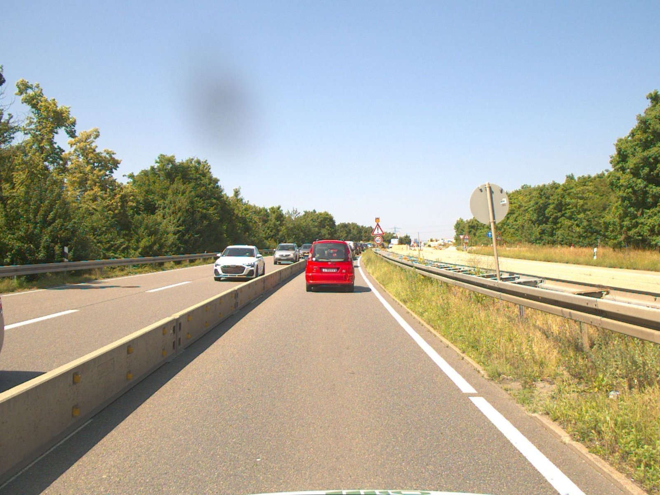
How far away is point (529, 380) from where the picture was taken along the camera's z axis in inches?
289

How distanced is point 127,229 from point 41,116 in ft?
47.7

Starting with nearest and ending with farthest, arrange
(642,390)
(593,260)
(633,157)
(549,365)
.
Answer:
(642,390) → (549,365) → (593,260) → (633,157)

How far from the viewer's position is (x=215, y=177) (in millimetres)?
71562

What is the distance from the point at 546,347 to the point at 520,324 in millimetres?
1503

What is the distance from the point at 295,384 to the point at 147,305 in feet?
33.2

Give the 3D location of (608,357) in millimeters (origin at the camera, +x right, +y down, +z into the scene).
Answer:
(3187, 1200, 7578)

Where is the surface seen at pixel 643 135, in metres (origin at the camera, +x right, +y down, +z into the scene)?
(21.52, -7.35, 45.21)

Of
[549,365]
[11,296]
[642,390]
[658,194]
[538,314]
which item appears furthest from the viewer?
[658,194]

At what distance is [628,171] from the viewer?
151 feet

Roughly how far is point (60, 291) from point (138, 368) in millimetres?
15889

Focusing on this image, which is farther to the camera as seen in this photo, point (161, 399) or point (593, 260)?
point (593, 260)

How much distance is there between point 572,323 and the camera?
867cm

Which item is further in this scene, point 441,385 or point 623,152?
point 623,152

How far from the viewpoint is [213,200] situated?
7042 centimetres

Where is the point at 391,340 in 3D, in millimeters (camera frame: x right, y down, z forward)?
(997, 1452, 10864)

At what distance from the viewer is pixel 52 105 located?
3464cm

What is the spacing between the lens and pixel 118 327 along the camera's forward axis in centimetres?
1233

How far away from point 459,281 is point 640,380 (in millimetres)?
8033

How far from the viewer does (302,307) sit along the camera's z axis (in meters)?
16.5

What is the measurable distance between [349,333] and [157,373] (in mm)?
4581

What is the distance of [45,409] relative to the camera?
15.7 ft

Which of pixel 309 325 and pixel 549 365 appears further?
pixel 309 325
